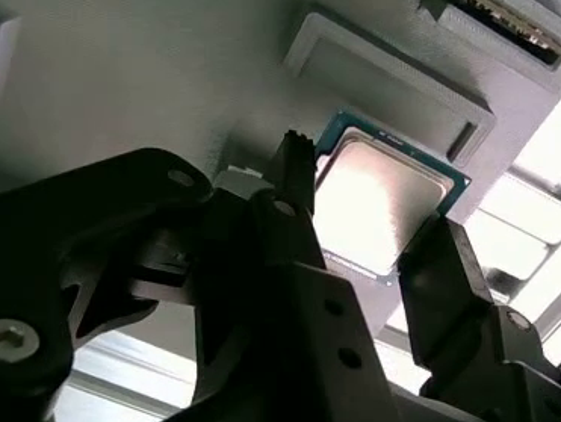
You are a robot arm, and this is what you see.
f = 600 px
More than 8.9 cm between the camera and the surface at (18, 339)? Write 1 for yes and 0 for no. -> 0
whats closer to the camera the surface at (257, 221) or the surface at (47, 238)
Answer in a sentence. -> Weighing the surface at (257, 221) against the surface at (47, 238) for camera distance, the nearer is the surface at (47, 238).
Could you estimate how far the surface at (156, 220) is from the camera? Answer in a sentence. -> The surface at (156, 220) lies at roughly 10.6 cm from the camera.
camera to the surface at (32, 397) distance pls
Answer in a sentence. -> The camera sees the surface at (32, 397) at a depth of 6.6 cm.
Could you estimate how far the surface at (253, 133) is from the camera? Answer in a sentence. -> Measured from the camera, the surface at (253, 133) is 17.9 cm away.
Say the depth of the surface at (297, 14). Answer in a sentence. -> Seen from the camera, the surface at (297, 14) lies at a depth of 16.2 cm.
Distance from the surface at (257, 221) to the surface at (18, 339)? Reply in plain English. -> Straight-line distance, the surface at (18, 339) to the surface at (257, 221): 4.8 cm.
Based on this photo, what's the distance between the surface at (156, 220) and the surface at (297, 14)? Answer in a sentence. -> In the real scene, the surface at (156, 220) and the surface at (297, 14) are separated by 8.2 cm, point to point.
